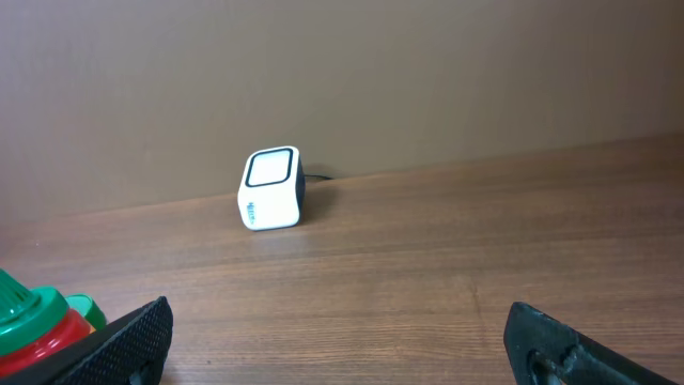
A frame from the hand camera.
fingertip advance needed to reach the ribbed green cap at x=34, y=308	12.2 centimetres
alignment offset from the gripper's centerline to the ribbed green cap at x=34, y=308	Left: 22.6 centimetres; down: 11.4 centimetres
